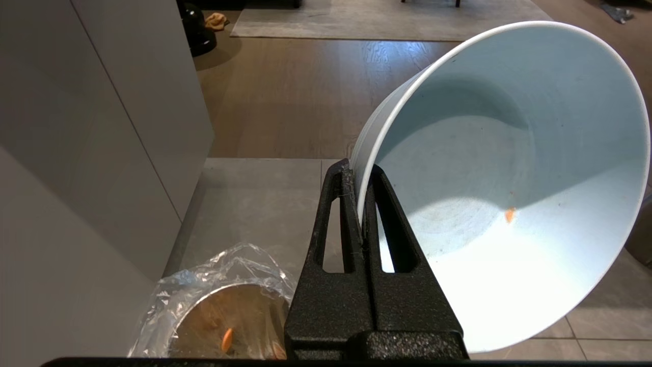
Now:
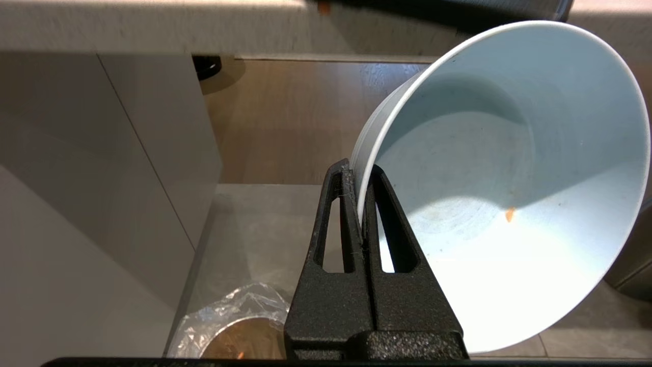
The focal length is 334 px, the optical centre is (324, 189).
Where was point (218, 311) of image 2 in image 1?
[200, 276]
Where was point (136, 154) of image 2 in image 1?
[105, 93]
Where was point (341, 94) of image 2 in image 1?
[342, 70]
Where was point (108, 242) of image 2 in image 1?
[67, 189]
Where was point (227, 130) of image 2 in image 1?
[221, 105]
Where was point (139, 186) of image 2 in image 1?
[109, 132]
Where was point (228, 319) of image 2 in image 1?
[213, 286]
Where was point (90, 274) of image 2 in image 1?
[40, 223]
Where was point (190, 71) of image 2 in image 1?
[175, 20]
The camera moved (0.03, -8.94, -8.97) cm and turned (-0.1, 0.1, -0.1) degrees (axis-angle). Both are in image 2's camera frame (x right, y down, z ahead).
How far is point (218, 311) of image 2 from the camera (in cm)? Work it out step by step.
Match in image 1: (200, 276)
Lens distortion: small
Without the rotation = (200, 276) rotated by (0.1, -0.1, 0.1) degrees = (199, 275)
Disparity in y = 275 − 311 = -36 px
Pixels from centre = 275 − 189 = 86 px
Depth = (focal length × move down − pixels from centre × move ahead) ÷ disparity = (334 × (-8.94) − 86 × (-8.97)) ÷ (-36) = (-2985.96 − (-771.42)) ÷ (-36) = -2214.54 ÷ (-36) = 61.5 cm
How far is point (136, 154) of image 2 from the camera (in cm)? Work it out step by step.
Match in image 1: (105, 93)
Lens distortion: small
Without the rotation = (105, 93) rotated by (0.1, -0.1, 0.1) degrees = (104, 92)
Disparity in y = 92 − 154 = -62 px
Pixels from centre = 92 − 189 = -97 px
Depth = (focal length × move down − pixels from centre × move ahead) ÷ disparity = (334 × (-8.94) − (-97) × (-8.97)) ÷ (-62) = (-2985.96 − 870.09) ÷ (-62) = -3856.05 ÷ (-62) = 62.2 cm
